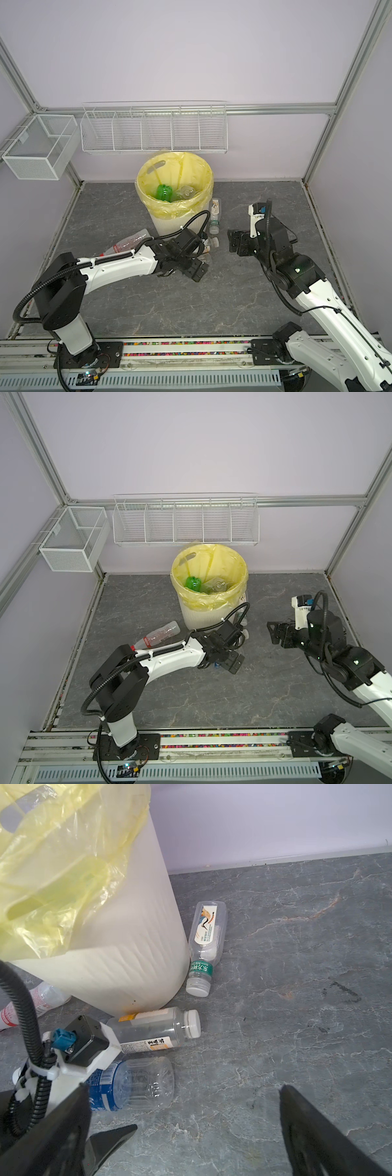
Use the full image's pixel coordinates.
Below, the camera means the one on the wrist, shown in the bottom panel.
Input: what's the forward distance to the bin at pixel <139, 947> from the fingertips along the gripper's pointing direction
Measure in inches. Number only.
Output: 7.7
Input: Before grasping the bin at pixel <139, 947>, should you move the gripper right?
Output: no
